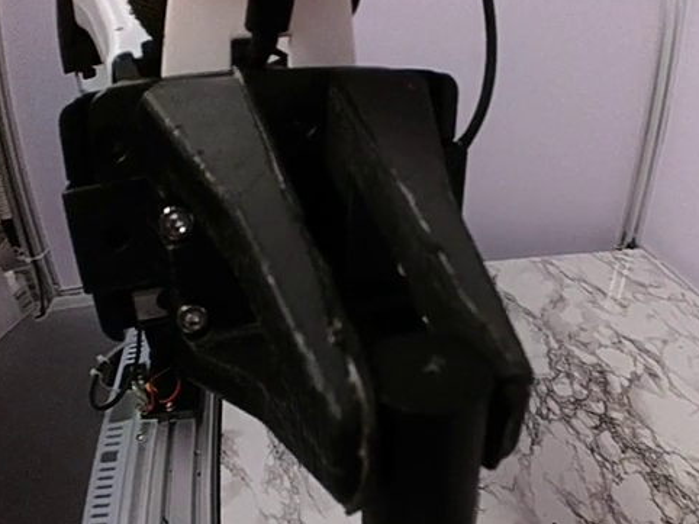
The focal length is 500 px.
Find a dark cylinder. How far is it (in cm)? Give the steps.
Location: (432, 381)
Endpoints: (373, 460), (479, 466)
Span in pixels = √((479 − 373)² + (466 − 460)²) = 106 px
Real span ≈ 1.2 cm
Depth = focal length × real span / span in pixels = 500 × 1.2 / 106 = 5.7 cm
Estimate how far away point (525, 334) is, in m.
0.616
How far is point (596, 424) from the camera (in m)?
0.490
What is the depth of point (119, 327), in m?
0.114
